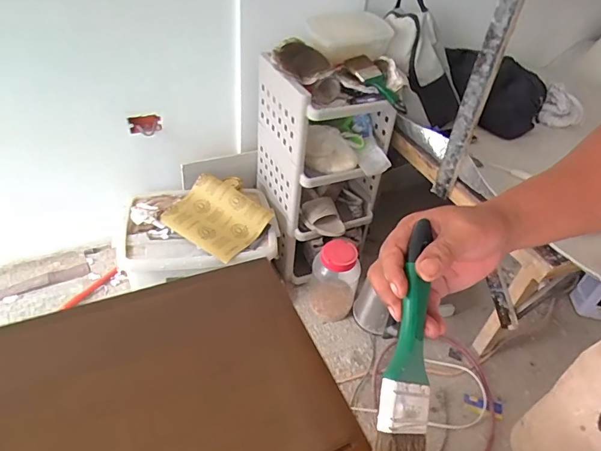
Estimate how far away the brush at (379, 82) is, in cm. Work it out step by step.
Opposite edges: (344, 62), (404, 109)
True size parallel to the image plane ≈ 20.6 cm
Apparent size = √((404 - 344)² + (109 - 62)²) = 76 px
Focal length ≈ 420 px
Depth = focal length × true size / apparent size = 420 × 20.6 / 76 = 113.8 cm
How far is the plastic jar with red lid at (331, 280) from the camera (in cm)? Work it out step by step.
Opposite edges: (340, 238), (329, 322)
True size parallel to the image plane ≈ 26.0 cm
Apparent size = √((340 - 329)² + (322 - 238)²) = 85 px
Depth = focal length × true size / apparent size = 420 × 26.0 / 85 = 128.5 cm
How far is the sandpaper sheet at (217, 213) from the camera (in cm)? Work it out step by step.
Opposite edges: (185, 194), (254, 241)
True size parallel to the image plane ≈ 25.7 cm
Apparent size = √((254 - 185)² + (241 - 194)²) = 83 px
Depth = focal length × true size / apparent size = 420 × 25.7 / 83 = 130.0 cm
